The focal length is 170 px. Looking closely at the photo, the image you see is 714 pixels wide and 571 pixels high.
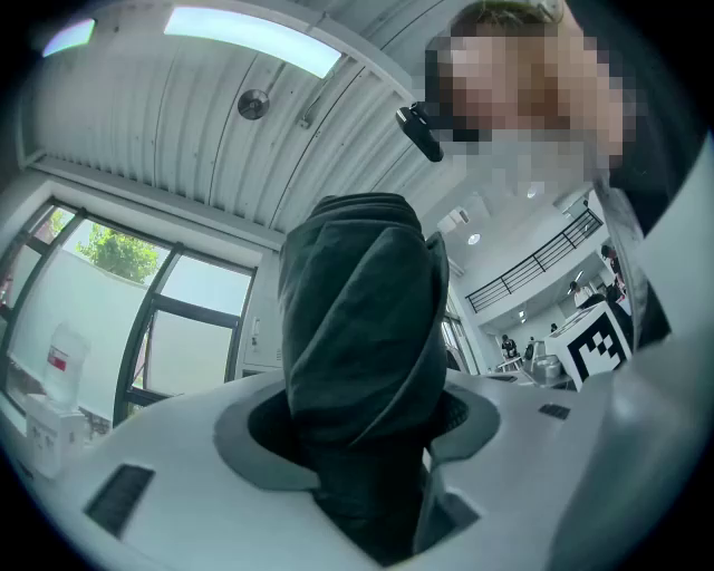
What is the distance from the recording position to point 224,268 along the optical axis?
1.61 meters

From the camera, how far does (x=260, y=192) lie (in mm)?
1408

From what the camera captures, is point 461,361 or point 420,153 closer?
point 420,153

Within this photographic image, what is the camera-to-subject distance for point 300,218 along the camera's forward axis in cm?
172.7

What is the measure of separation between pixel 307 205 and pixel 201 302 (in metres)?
1.45

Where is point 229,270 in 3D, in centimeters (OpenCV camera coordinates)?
(-146.1, -16.5, 164.6)

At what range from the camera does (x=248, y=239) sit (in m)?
1.58

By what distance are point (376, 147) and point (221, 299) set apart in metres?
2.07

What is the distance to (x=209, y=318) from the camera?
1.24m

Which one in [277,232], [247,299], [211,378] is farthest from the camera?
[277,232]

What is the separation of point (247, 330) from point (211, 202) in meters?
1.54

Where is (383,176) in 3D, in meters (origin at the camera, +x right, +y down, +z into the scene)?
(0.248, -1.052, 1.463)

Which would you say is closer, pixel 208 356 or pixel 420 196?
pixel 208 356

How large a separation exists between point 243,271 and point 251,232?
1.573 ft

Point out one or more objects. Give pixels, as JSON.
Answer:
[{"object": "umbrella", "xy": [360, 325]}]

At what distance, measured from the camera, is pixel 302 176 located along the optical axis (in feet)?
4.50

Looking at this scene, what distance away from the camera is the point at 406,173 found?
57.03 inches

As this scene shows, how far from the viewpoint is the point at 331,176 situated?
141.1cm
